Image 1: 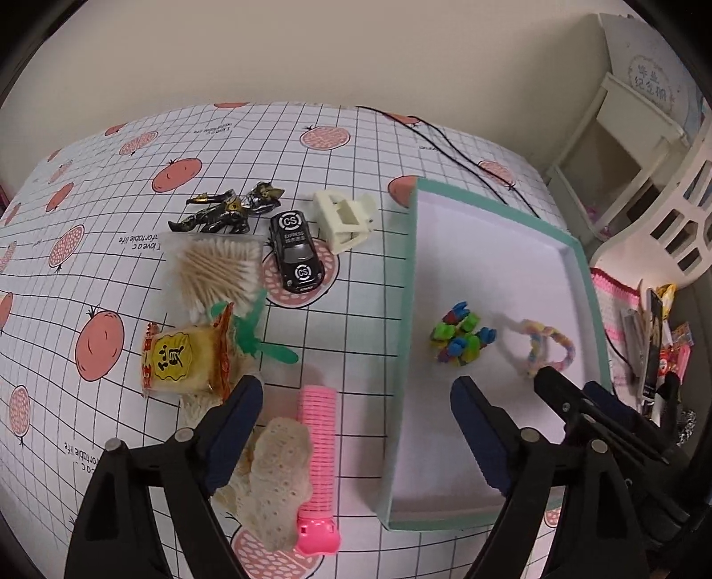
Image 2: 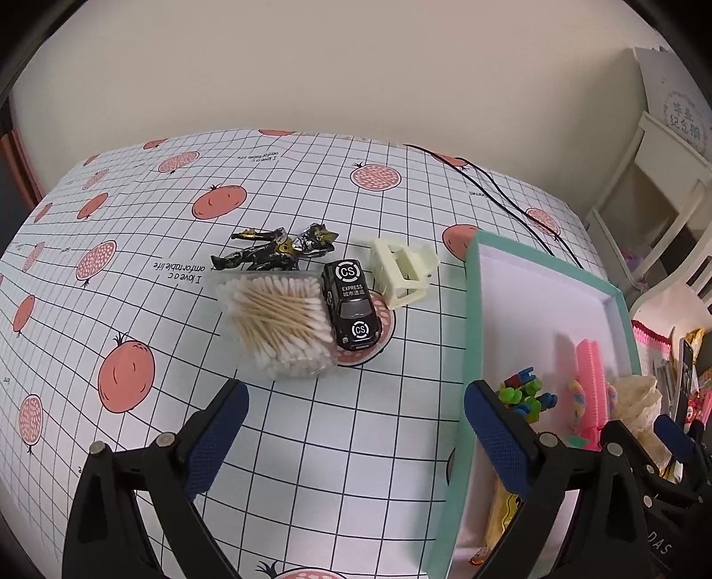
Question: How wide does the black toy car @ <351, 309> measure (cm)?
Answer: 3.2 cm, roughly.

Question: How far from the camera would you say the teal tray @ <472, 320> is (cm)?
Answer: Somewhere near 19.7 cm.

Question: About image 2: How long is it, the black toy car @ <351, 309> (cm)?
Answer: It's about 6.6 cm long.

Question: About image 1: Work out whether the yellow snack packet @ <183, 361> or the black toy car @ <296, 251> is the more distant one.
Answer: It would be the black toy car.

